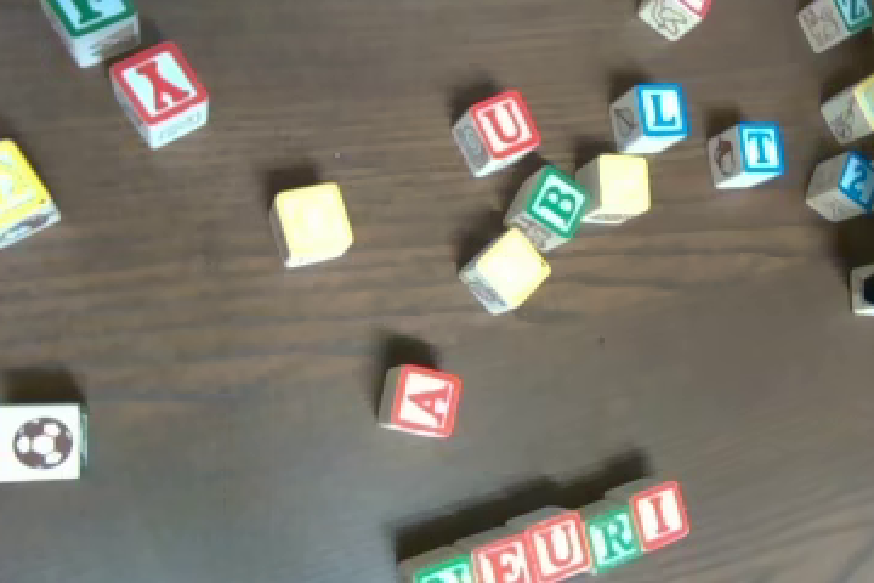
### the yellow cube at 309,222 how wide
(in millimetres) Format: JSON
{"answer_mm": 32}

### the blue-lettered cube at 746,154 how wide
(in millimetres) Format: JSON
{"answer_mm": 43}

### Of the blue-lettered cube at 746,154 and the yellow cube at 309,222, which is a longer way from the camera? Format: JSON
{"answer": "blue-lettered cube"}

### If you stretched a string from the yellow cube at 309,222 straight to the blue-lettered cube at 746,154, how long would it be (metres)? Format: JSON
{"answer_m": 0.256}

